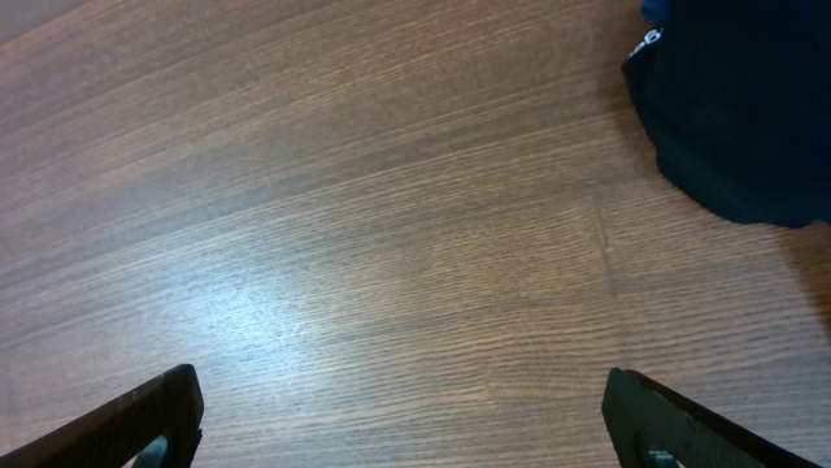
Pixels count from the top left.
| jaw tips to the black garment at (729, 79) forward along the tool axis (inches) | 5.6 |
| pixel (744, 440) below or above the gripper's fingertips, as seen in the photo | below |
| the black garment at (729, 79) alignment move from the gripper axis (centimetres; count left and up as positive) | (-15.2, 5.5) |
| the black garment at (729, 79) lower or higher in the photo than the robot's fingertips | higher |
